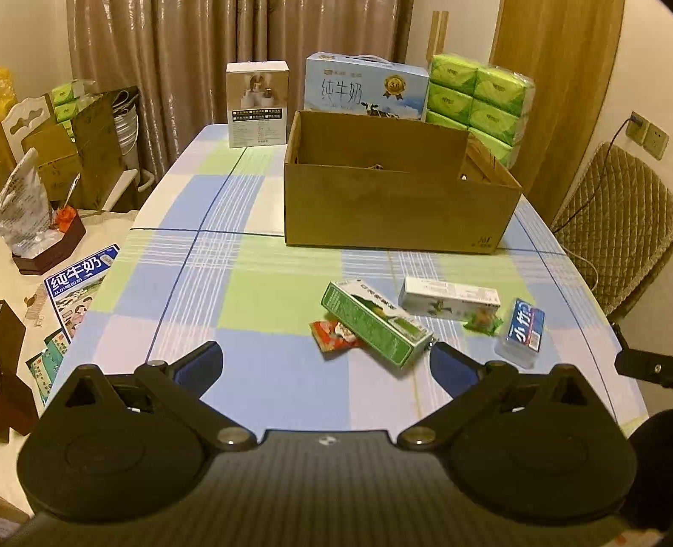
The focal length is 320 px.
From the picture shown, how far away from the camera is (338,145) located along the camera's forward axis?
0.545 m

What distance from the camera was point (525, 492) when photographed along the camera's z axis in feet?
0.127

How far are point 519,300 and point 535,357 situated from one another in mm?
80

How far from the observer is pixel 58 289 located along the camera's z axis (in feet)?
1.642

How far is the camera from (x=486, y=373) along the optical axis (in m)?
0.094

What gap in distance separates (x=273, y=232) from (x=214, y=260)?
0.099m

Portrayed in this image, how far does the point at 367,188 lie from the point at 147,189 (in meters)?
1.535

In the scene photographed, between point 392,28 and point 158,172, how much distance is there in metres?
1.454

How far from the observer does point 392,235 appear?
439mm

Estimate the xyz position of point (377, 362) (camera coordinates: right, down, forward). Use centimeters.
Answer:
(4.4, 9.4, 32.7)

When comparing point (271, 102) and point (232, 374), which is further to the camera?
point (271, 102)

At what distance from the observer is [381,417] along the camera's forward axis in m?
0.283

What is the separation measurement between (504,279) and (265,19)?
1.452 metres

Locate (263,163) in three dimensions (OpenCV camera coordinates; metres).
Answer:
(-0.148, -0.225, 0.609)

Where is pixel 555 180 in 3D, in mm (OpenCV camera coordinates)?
(792, -327, 909)

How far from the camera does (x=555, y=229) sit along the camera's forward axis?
920mm

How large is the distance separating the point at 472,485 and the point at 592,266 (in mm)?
1055

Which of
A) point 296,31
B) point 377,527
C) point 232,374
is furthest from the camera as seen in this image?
point 296,31

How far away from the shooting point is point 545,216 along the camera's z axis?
1.019 meters

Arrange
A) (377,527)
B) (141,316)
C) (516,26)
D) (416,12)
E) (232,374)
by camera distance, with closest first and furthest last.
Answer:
(377,527), (232,374), (141,316), (516,26), (416,12)

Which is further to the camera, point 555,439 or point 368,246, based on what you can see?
point 368,246

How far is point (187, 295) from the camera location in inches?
14.29

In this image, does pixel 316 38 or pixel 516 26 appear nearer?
pixel 516 26
